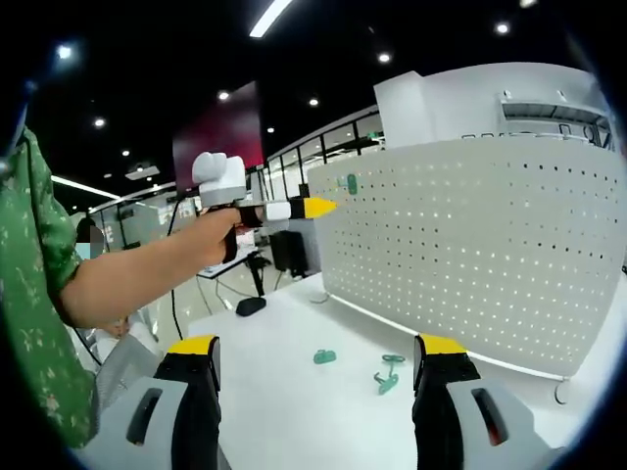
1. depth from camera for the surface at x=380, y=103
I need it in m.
Around 2.35 m
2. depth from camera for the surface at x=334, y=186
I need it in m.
Around 0.47 m
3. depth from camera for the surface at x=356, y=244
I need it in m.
Around 0.46 m
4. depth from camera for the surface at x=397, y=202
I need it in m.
Around 0.35 m
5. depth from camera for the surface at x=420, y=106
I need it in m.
Around 1.94 m
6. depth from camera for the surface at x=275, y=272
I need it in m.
Around 3.06 m
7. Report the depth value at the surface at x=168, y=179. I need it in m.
Around 4.82 m
